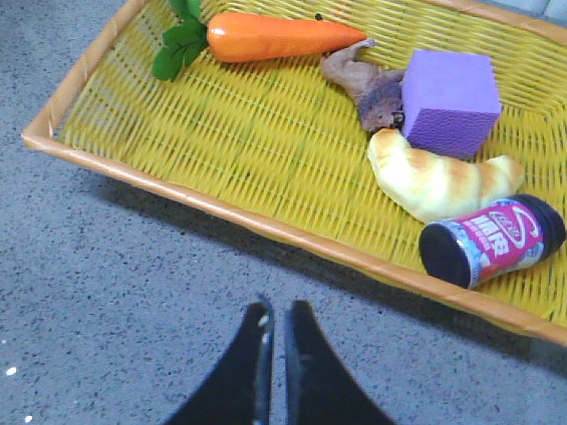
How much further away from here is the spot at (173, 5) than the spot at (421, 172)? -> 2.3 inches.
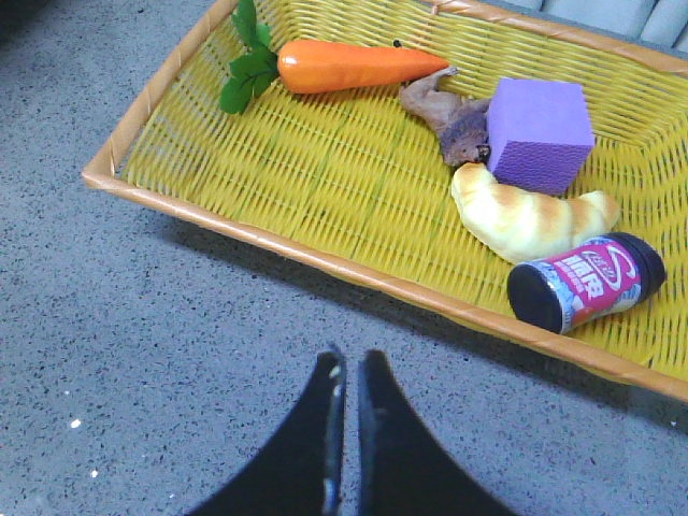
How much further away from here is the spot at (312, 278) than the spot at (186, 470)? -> 2.8 inches.
